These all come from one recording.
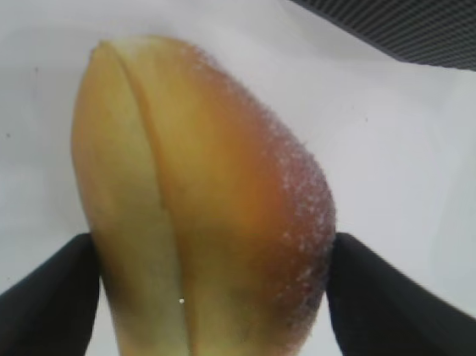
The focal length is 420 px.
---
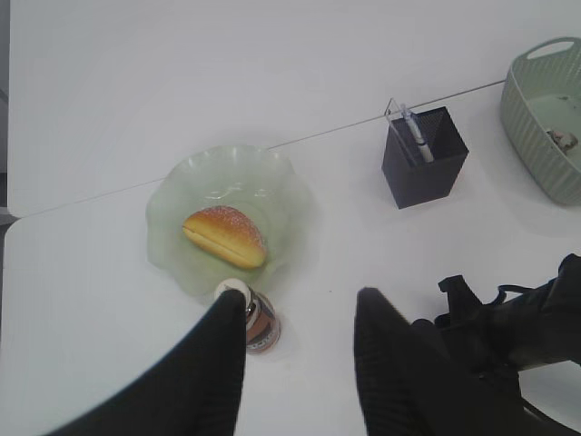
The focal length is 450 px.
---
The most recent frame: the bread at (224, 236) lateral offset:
8.7 centimetres left
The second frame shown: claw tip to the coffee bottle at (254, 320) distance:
33.5 centimetres
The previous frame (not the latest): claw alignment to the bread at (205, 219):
0.2 centimetres left; 3.0 centimetres up
